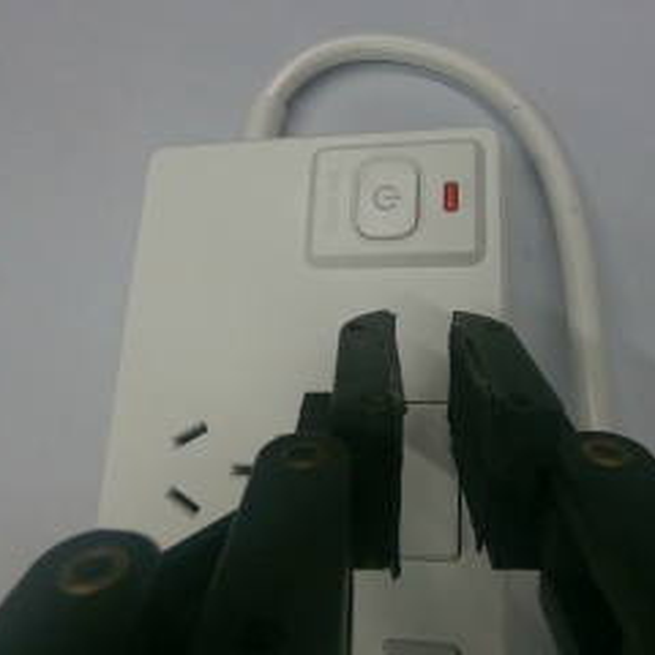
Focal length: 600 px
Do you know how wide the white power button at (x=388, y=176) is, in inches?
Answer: 0.5 inches
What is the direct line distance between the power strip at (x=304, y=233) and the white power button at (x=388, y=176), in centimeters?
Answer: 2.3 centimeters
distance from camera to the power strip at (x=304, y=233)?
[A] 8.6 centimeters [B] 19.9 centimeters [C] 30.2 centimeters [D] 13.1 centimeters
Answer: [D] 13.1 centimeters
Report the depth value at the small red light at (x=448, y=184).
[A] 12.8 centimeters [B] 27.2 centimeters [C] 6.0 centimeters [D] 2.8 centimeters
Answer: [A] 12.8 centimeters
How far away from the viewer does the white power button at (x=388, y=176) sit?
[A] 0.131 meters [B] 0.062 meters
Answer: [A] 0.131 meters
